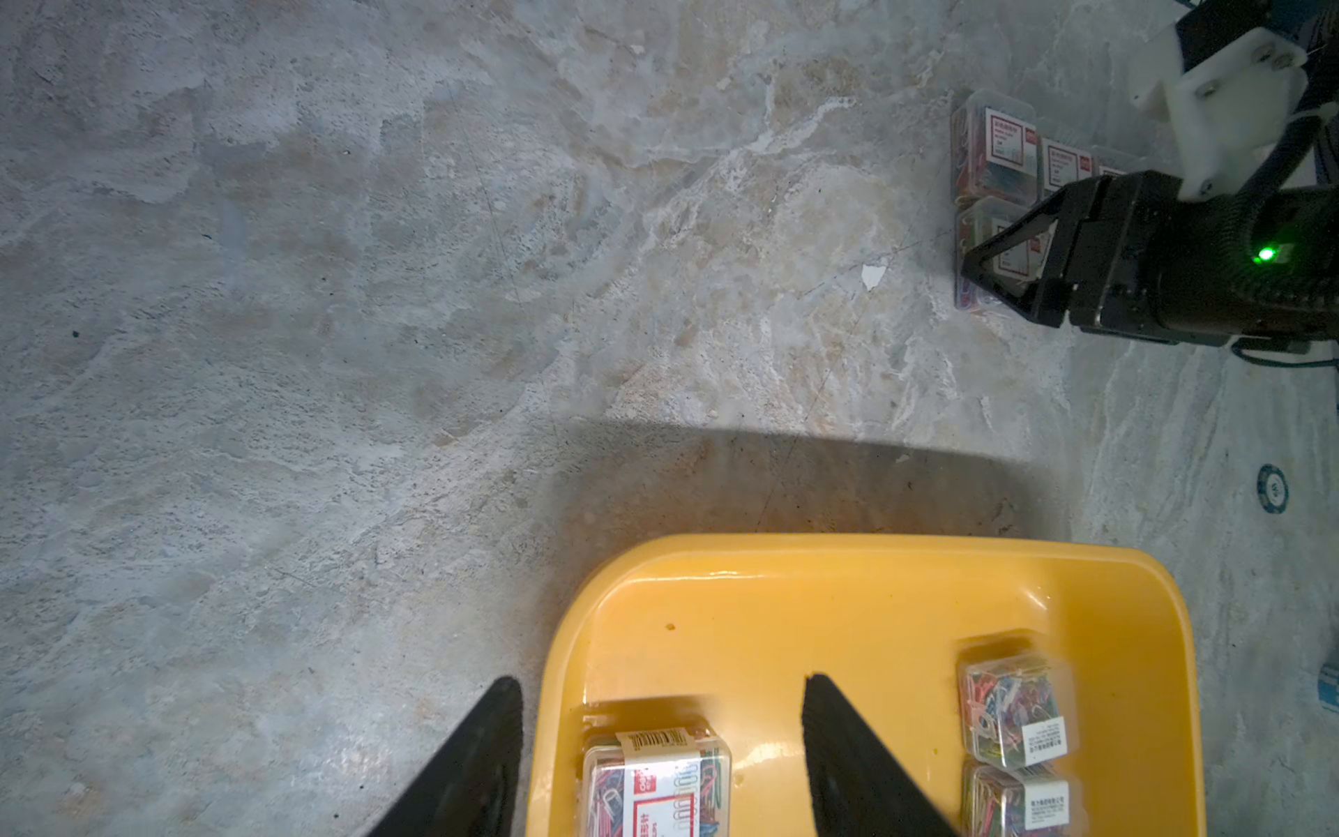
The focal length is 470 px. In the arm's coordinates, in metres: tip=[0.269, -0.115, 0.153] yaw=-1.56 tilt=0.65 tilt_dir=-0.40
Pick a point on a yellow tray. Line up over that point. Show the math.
Yellow tray: pixel (704, 620)
Spot straight below the gripper: (601, 605)
Gap right in the picture ≈ 0.065 m
Gap up in the picture ≈ -0.026 m
Picture right, in the arm's axes = (cos(yaw), sin(yaw)) = (cos(-1.56), sin(-1.56)) = (0.011, -1.000)
Picture up, in the arm's axes = (-sin(yaw), cos(yaw)) = (1.000, 0.011)
Move = gap right · picture right + gap up · picture up = 0.065 · (0.011, -1.000) + (-0.026) · (1.000, 0.011) = (-0.025, -0.065) m
Target = tip + move = (0.269, -0.115) + (-0.025, -0.065) = (0.244, -0.180) m
Distance to move = √((-0.025)² + (-0.065)²) = 0.070 m
Lined up already (within 0.02 m)? 0.070 ≥ 0.02, so no
